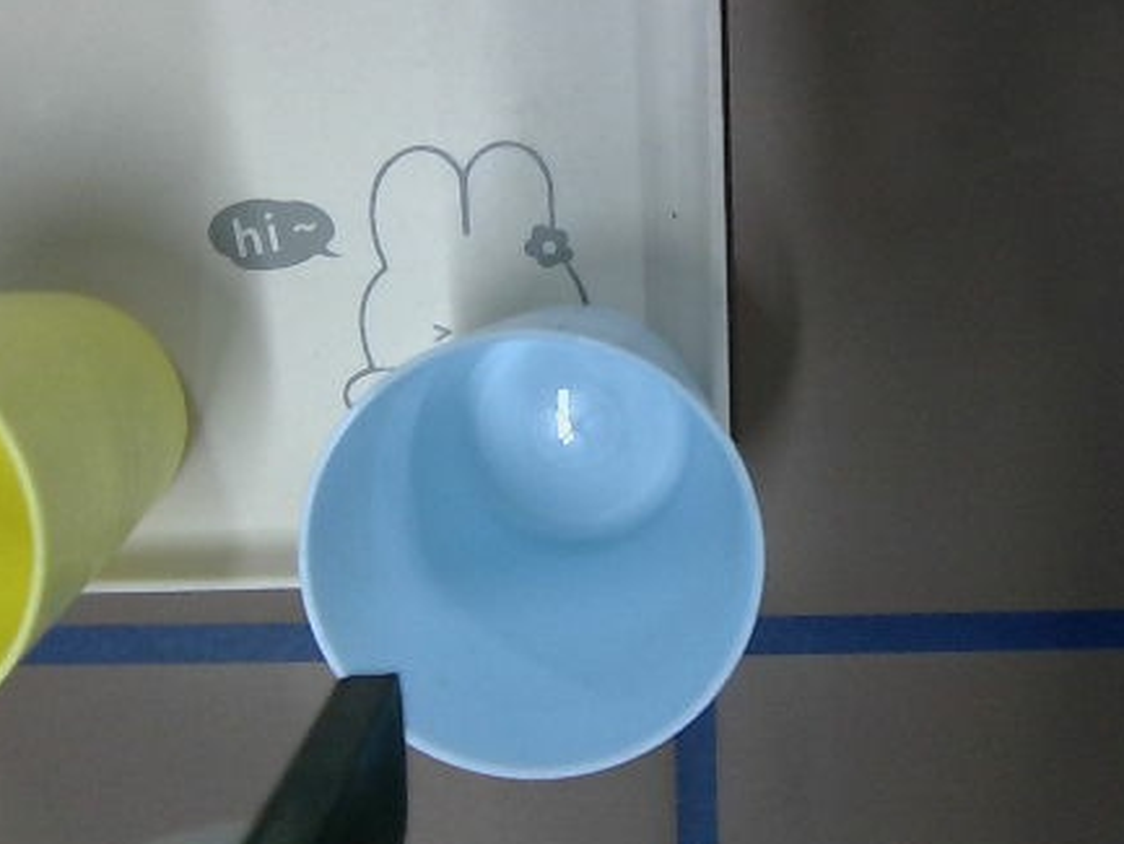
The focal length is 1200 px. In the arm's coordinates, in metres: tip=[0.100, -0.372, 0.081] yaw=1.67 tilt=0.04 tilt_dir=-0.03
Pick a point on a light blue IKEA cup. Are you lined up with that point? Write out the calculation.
Light blue IKEA cup: pixel (536, 533)
Spot straight below the gripper: (766, 584)
Offset right in the picture ~ -0.044 m
Offset up in the picture ~ -0.010 m (measured parallel to the ground, though from here the point appears above the landing spot)
Picture right, in the arm's axes = (cos(yaw), sin(yaw)) = (cos(1.67), sin(1.67)) = (-0.099, 0.995)
Picture up, in the arm's axes = (-sin(yaw), cos(yaw)) = (-0.995, -0.099)
Move = offset right * picture right + offset up * picture up = -0.044 * (-0.099, 0.995) + (-0.010) * (-0.995, -0.099) = (0.014, -0.043) m
Target = tip + move = (0.100, -0.372) + (0.014, -0.043) = (0.114, -0.415) m
Distance to move = sqrt(0.014**2 + (-0.043)**2) = 0.045 m
Lined up (within 0.02 m)? 0.045 >= 0.02, so no
